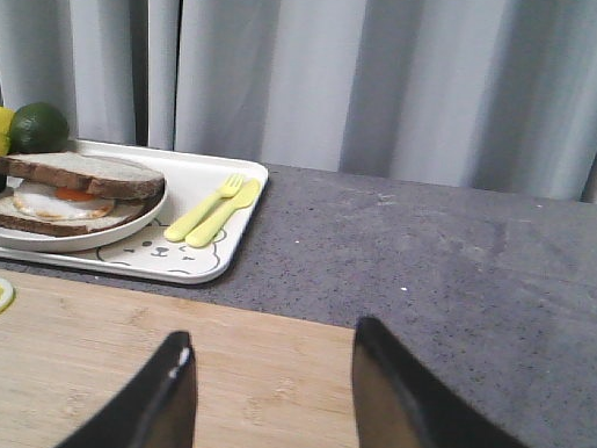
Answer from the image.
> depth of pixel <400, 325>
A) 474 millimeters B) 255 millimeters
A)
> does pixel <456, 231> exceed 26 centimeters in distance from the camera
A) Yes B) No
A)
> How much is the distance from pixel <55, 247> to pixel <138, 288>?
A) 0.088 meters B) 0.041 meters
A)
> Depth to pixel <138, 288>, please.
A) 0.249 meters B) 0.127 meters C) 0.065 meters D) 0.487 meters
D)
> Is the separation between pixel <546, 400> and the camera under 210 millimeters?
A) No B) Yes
A)
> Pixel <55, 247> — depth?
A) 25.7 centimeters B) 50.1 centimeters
B)
